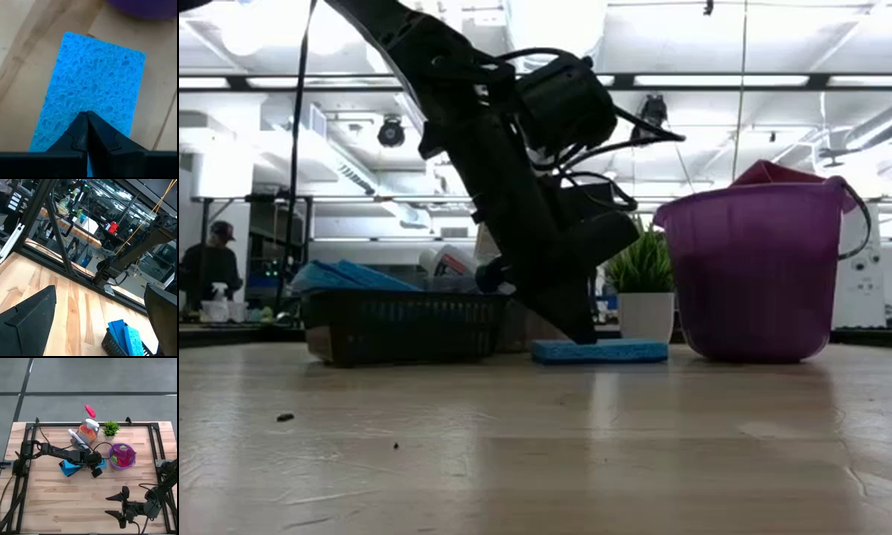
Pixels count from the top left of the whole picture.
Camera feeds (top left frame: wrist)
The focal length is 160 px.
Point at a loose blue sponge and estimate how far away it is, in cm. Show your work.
Pixel: (90, 93)
Opposite edges: (47, 91), (133, 115)
Apparent span = √((133 - 47)² + (115 - 91)²) = 89 px
True span ≈ 5.7 cm
Distance from the camera = focal length · true span / apparent span = 160 · 5.7 / 89 = 10.2 cm
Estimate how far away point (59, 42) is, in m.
0.13
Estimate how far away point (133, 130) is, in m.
0.12
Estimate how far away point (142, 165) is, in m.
0.04
